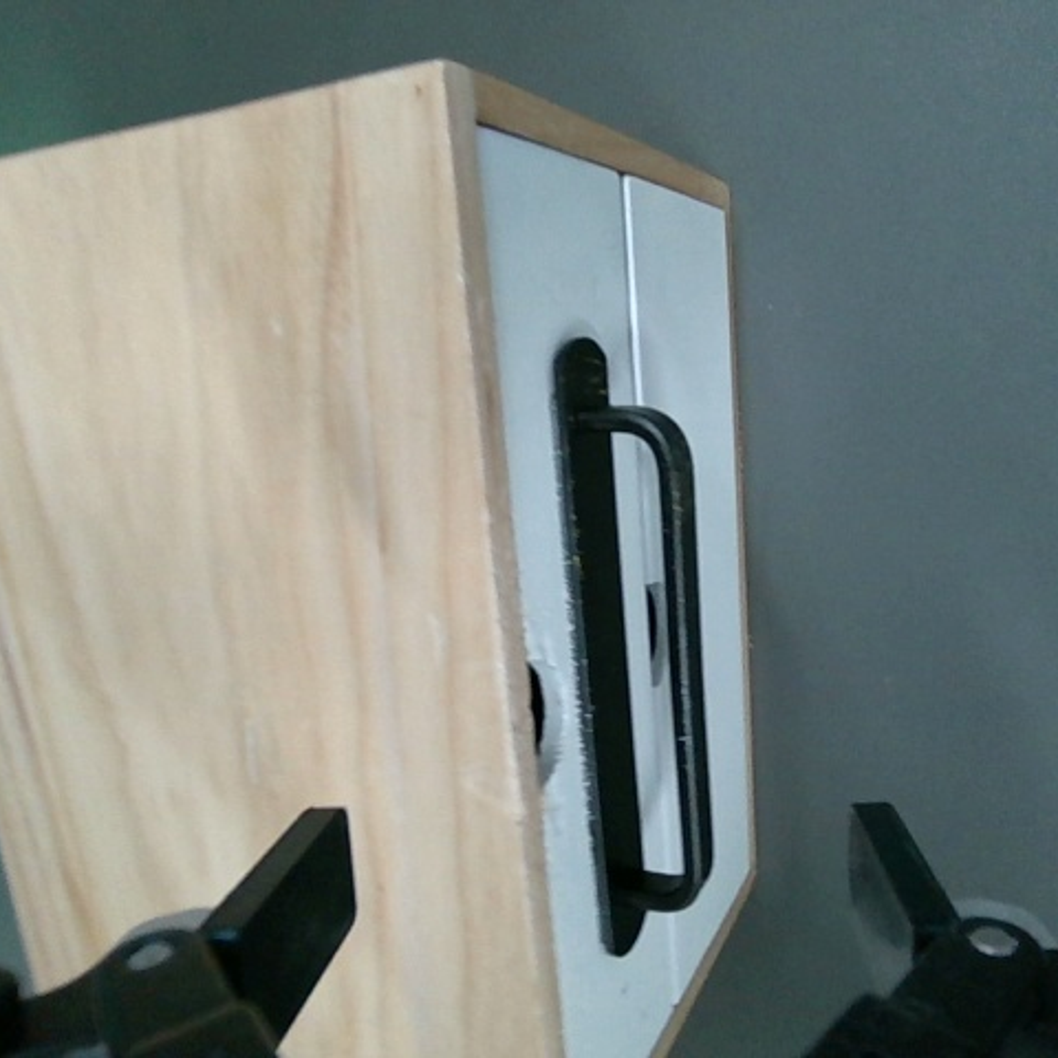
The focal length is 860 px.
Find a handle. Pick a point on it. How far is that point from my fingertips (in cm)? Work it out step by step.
Where the fingertips would meet: at (603, 861), depth ≈ 16.4 cm
Handle: at (638, 891), depth ≈ 29.1 cm
Ahead = object depth − fingertip depth = 29.1 − 16.4 = 12.7 cm
Right of the fingertips ≈ 0.4 cm
Down from the fingertips ≈ 5.9 cm
Total distance = √(ahead² + right² + down²) = √(12.7² + 0.4² + 5.9²) = 14.0 cm
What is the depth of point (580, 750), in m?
0.27
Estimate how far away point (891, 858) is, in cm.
12.9
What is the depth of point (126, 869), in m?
0.32
